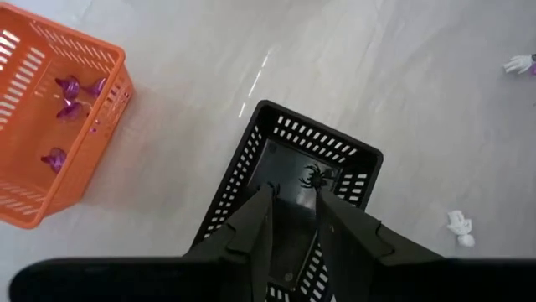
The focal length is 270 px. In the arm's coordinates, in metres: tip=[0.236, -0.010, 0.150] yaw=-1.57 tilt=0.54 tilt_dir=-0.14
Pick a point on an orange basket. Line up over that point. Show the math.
Orange basket: at (50, 126)
Going straight down, the gripper lands at: (268, 203)
Error right in the image ≈ -0.209 m
Error up in the image ≈ 0.073 m
Image right, in the arm's axes = (cos(yaw), sin(yaw)) = (cos(-1.57), sin(-1.57)) = (0.001, -1.000)
Image up, in the arm's axes = (-sin(yaw), cos(yaw)) = (1.000, 0.001)
Move = error right × image right + error up × image up = -0.209 × (0.001, -1.000) + 0.073 × (1.000, 0.001) = (0.073, 0.209) m
Goal = tip + move = (0.236, -0.010) + (0.073, 0.209) = (0.309, 0.199) m
Distance to move = √(0.073² + 0.209²) = 0.221 m
Lined up already (within 0.02 m)? 0.221 ≥ 0.02, so no
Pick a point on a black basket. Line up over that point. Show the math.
Black basket: at (285, 168)
Going straight down, the gripper lands at: (268, 203)
Error right in the image ≈ 0.016 m
Error up in the image ≈ 0.033 m
Image right, in the arm's axes = (cos(yaw), sin(yaw)) = (cos(-1.57), sin(-1.57)) = (0.001, -1.000)
Image up, in the arm's axes = (-sin(yaw), cos(yaw)) = (1.000, 0.001)
Move = error right × image right + error up × image up = 0.016 × (0.001, -1.000) + 0.033 × (1.000, 0.001) = (0.033, -0.016) m
Goal = tip + move = (0.236, -0.010) + (0.033, -0.016) = (0.269, -0.026) m
Distance to move = √(0.033² + (-0.016)²) = 0.037 m
Lined up already (within 0.02 m)? 0.037 ≥ 0.02, so no
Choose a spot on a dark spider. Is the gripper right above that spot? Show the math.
Dark spider: at (316, 175)
Going straight down, the gripper lands at: (268, 203)
Error right in the image ≈ 0.048 m
Error up in the image ≈ 0.026 m
Image right, in the arm's axes = (cos(yaw), sin(yaw)) = (cos(-1.57), sin(-1.57)) = (0.001, -1.000)
Image up, in the arm's axes = (-sin(yaw), cos(yaw)) = (1.000, 0.001)
Move = error right × image right + error up × image up = 0.048 × (0.001, -1.000) + 0.026 × (1.000, 0.001) = (0.026, -0.048) m
Goal = tip + move = (0.236, -0.010) + (0.026, -0.048) = (0.262, -0.058) m
Distance to move = √(0.026² + (-0.048)²) = 0.055 m
Lined up (within 0.02 m)? 0.055 ≥ 0.02, so no
